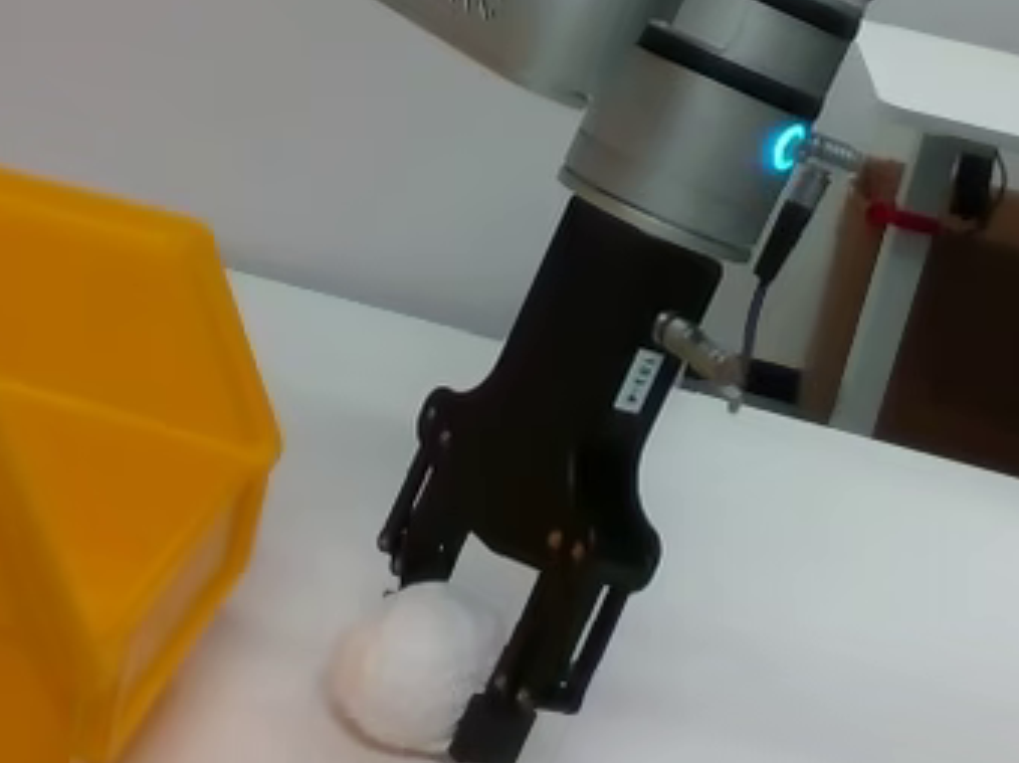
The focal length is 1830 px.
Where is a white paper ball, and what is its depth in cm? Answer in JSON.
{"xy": [414, 661], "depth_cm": 49.9}
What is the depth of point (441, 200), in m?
0.832
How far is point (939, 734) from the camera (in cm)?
58.5
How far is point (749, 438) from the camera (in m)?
0.778
